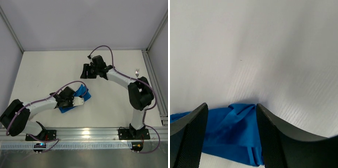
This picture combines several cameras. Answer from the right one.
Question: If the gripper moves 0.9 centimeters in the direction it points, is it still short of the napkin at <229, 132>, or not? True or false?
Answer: true

